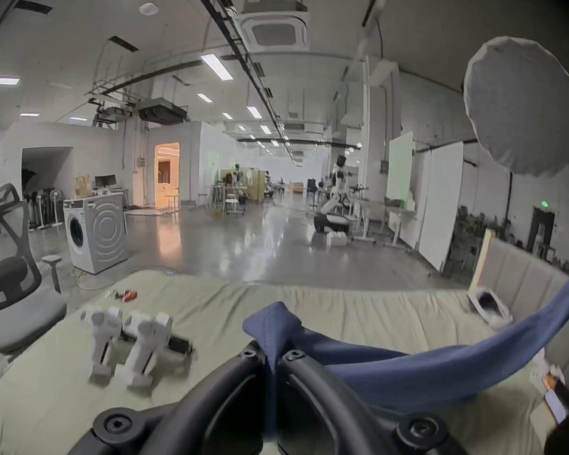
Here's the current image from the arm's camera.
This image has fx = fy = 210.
which of the surface at (x=271, y=131) and the surface at (x=98, y=282) does the camera see from farther away
The surface at (x=271, y=131).

farther from camera: the surface at (x=399, y=134) or the surface at (x=238, y=301)?
The surface at (x=399, y=134).

Farther one, the surface at (x=416, y=232) or the surface at (x=101, y=246)?
The surface at (x=416, y=232).

how far between the surface at (x=271, y=131) and the surface at (x=372, y=282)
21.8 feet.

How far do you reckon the surface at (x=416, y=232) is from the surface at (x=98, y=282)?
15.0 feet.

